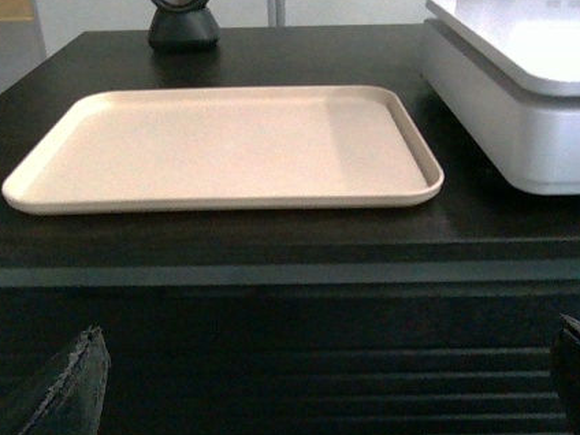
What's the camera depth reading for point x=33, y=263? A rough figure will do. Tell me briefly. The scene depth at point x=33, y=263 is 34 centimetres.
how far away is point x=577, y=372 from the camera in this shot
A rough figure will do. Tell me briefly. The range from the camera to point x=577, y=372 is 9 centimetres.
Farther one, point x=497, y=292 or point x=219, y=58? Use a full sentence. Between point x=497, y=292 and point x=219, y=58, the greater distance from the camera belongs to point x=219, y=58.
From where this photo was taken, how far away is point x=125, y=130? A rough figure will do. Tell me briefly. The distance between the lens and point x=125, y=130 is 49 centimetres.
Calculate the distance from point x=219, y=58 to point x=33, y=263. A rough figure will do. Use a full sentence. A straight line from point x=219, y=58 to point x=33, y=263 would be 43 centimetres long.
